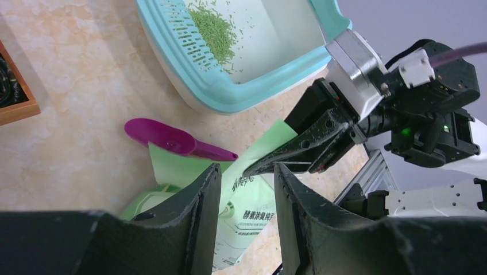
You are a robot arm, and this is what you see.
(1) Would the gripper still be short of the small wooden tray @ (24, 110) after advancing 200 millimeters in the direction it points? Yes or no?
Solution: No
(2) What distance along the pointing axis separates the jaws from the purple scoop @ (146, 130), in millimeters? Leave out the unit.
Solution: 190
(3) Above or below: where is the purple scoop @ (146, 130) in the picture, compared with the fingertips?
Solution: Above
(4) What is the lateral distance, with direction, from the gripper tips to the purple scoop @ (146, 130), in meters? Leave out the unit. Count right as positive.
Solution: -0.167
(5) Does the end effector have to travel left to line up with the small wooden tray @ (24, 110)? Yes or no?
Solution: Yes
